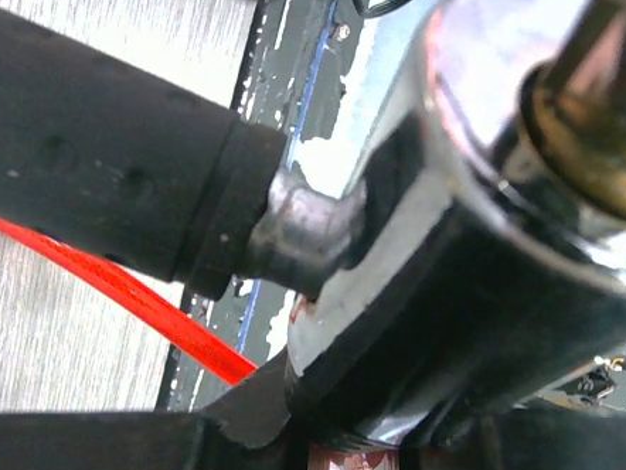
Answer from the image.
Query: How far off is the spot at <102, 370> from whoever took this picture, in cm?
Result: 28.5 cm
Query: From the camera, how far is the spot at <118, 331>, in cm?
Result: 28.6 cm
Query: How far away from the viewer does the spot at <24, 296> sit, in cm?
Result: 23.2 cm
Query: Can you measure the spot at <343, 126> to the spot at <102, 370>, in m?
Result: 0.232 m
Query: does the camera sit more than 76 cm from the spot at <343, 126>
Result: No
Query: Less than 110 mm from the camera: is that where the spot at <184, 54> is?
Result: No
